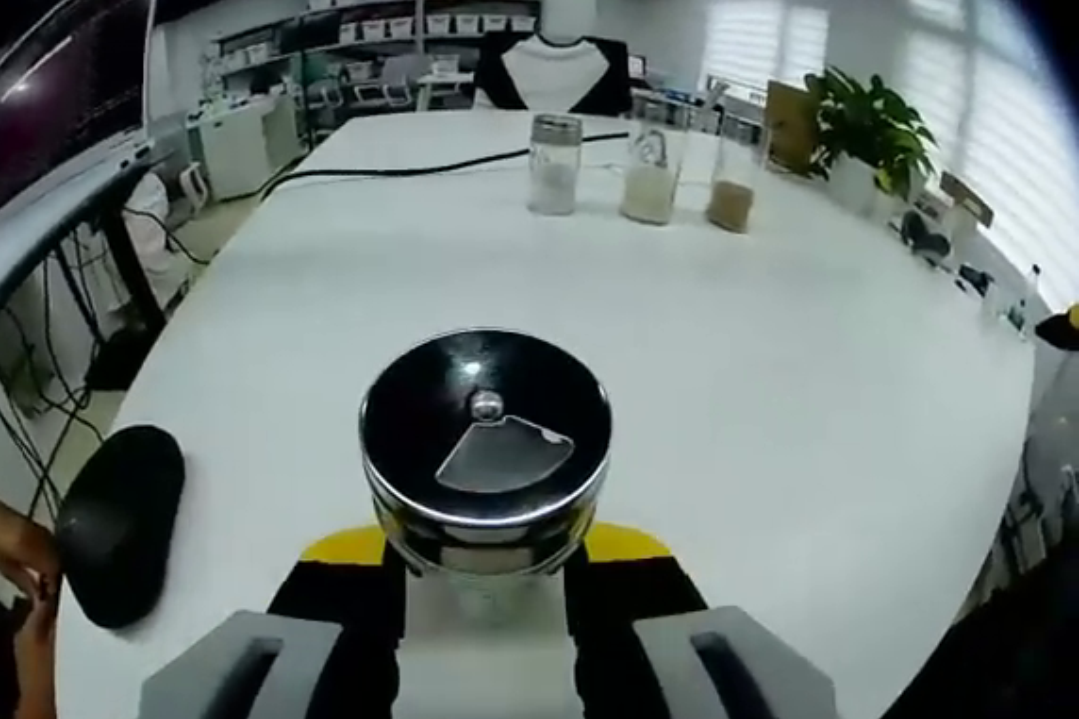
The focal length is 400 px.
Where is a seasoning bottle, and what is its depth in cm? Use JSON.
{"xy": [485, 478], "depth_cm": 6.4}
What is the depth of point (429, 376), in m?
0.08
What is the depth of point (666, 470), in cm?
15.0
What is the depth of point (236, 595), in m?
0.10
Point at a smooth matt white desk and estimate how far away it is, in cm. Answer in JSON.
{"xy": [780, 355], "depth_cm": 20.6}
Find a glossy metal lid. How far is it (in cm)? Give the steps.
Position in the image: (485, 438)
Opposite edges: (361, 428), (610, 428)
Size in the image = 610 - 361 = 249 px
Real size ≈ 4.7 cm
Depth = focal length · real size / size in the image = 400 · 4.7 / 249 = 7.6 cm
